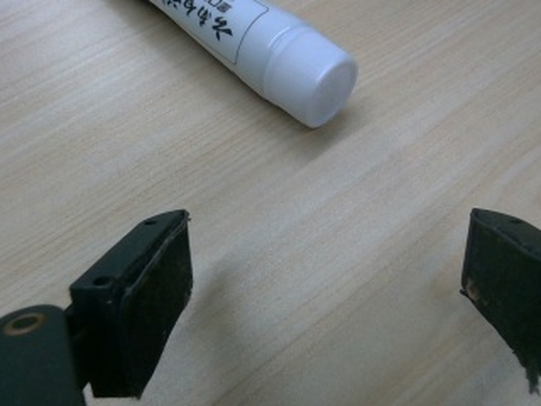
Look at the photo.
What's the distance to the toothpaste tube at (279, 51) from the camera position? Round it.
Estimated at 12 centimetres.

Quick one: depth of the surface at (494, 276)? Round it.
Roughly 8 centimetres from the viewpoint.

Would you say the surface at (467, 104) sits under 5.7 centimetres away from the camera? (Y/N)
N

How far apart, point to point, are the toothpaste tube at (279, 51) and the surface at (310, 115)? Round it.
That's roughly 2 centimetres.

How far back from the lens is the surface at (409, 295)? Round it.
Maybe 11 centimetres.

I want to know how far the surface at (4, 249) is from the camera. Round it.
Depth: 13 centimetres.

